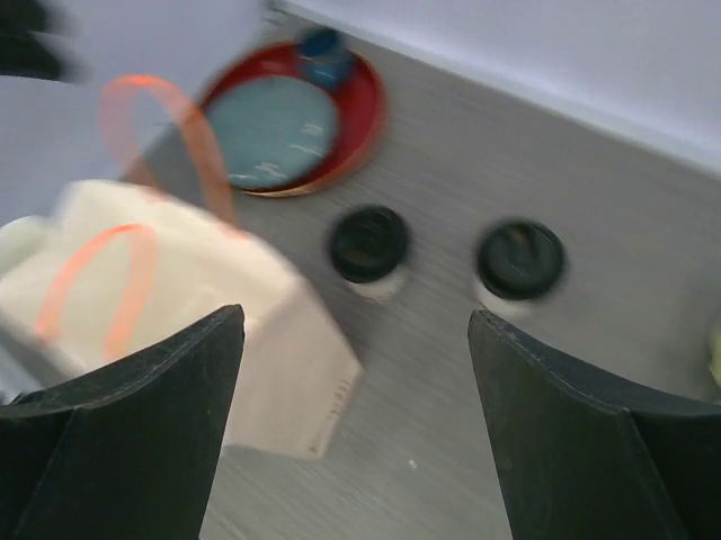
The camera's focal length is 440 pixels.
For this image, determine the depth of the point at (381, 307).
55.1 centimeters
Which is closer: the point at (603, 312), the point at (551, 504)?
the point at (551, 504)
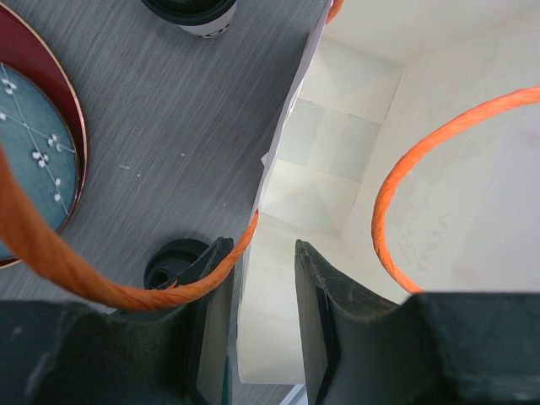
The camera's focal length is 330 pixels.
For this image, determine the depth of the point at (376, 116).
37.0 centimeters
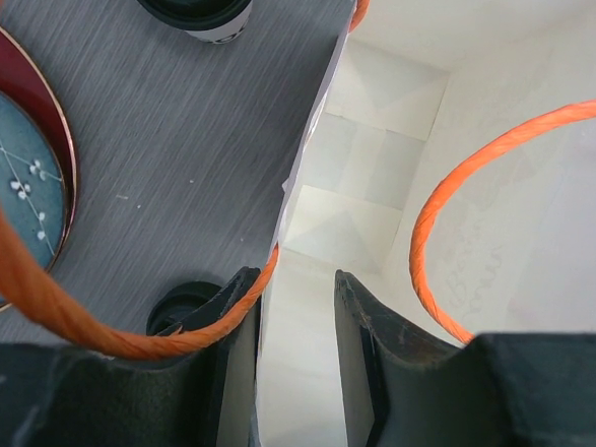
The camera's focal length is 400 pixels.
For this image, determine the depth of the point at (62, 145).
34.2 centimeters
